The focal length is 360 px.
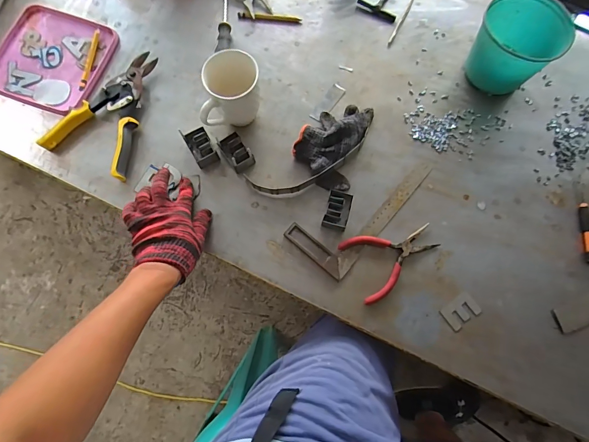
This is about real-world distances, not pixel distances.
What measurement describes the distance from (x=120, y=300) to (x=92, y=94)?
1.362 feet

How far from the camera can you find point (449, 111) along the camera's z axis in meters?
0.62

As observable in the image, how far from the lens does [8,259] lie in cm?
134.2

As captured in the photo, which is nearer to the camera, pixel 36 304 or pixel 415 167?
pixel 415 167

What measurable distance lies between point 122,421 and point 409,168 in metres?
1.23

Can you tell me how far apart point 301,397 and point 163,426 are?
963mm

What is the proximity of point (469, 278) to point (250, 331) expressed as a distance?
0.88 meters

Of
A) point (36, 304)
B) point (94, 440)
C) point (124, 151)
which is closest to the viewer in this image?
point (124, 151)

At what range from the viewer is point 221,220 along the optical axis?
1.924 feet

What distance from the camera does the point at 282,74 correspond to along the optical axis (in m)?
0.65

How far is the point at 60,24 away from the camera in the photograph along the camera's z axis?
67.7 centimetres

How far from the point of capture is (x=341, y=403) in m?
0.47

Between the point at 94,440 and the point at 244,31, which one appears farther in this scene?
the point at 94,440

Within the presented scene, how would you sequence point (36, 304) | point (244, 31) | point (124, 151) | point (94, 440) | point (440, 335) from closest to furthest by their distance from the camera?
point (440, 335) → point (124, 151) → point (244, 31) → point (94, 440) → point (36, 304)

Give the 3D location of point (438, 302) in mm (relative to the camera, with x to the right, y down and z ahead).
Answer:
(220, 125, 544)

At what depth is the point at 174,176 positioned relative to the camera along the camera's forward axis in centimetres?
59.9

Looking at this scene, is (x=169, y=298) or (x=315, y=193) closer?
(x=315, y=193)

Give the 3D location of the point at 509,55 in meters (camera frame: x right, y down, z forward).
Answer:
(0.325, -0.249, 0.541)

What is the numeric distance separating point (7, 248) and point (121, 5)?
112.4 centimetres

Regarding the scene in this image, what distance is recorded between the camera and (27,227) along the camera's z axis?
1.37m

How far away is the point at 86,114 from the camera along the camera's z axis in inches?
24.23

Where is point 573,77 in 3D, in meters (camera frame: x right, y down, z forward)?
(0.500, -0.257, 0.640)

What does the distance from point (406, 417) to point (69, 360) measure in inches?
39.93
